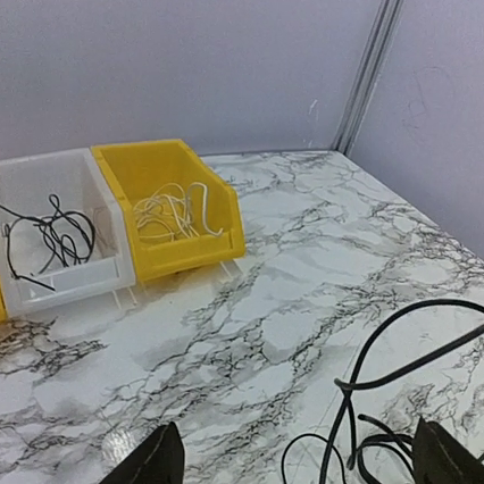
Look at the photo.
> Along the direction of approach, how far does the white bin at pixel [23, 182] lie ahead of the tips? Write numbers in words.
Twenty-eight centimetres
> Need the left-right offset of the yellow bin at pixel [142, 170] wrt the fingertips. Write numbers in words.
Left nineteen centimetres
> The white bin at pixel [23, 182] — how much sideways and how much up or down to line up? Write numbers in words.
Left thirty centimetres, then up one centimetre
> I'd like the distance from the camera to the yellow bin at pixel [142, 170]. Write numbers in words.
Forty-four centimetres
